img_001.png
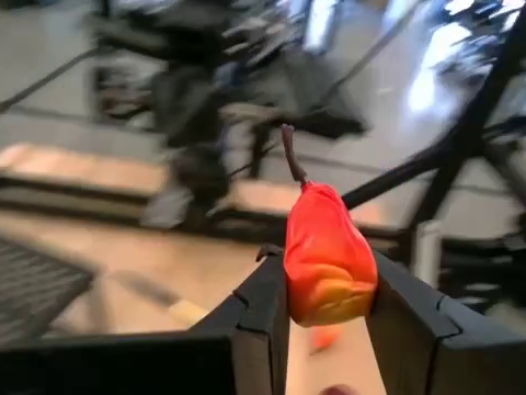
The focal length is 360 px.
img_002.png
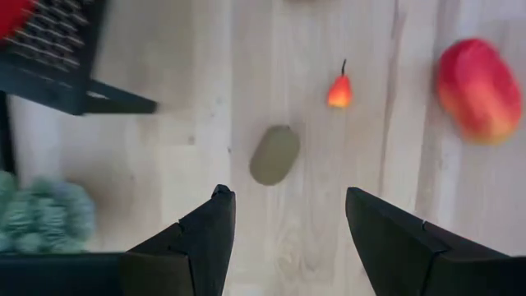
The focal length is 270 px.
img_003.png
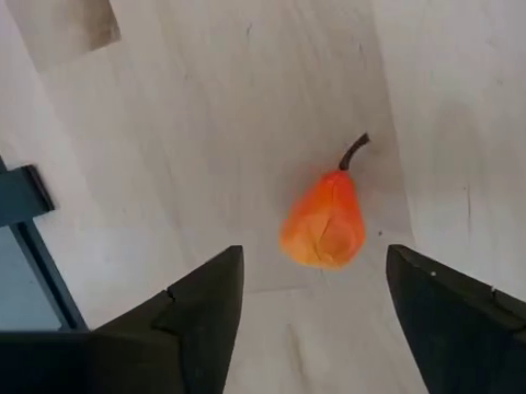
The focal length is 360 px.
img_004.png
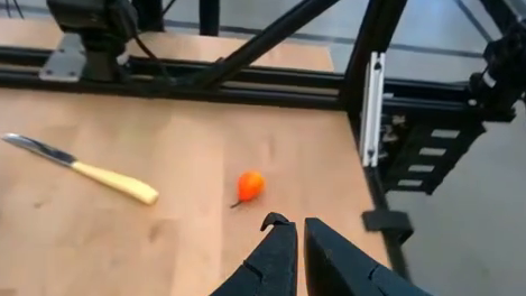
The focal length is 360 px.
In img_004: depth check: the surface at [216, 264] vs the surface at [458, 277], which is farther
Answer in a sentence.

The surface at [458, 277] is more distant.

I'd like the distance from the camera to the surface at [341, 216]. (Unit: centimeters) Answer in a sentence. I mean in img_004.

The depth is 42.5 cm.

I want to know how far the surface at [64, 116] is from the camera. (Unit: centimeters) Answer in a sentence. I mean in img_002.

It's 34.5 cm away.

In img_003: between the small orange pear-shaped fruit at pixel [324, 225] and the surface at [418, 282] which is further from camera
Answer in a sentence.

The small orange pear-shaped fruit at pixel [324, 225] is further.

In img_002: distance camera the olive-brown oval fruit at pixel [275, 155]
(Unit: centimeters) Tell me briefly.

Looks like 29.4 cm.

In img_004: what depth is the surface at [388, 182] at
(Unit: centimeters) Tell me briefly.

66.6 cm or so.

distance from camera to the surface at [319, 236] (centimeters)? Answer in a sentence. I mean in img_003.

The camera is 12.1 cm from the surface at [319, 236].

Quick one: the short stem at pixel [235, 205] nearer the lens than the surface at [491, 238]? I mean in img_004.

Yes

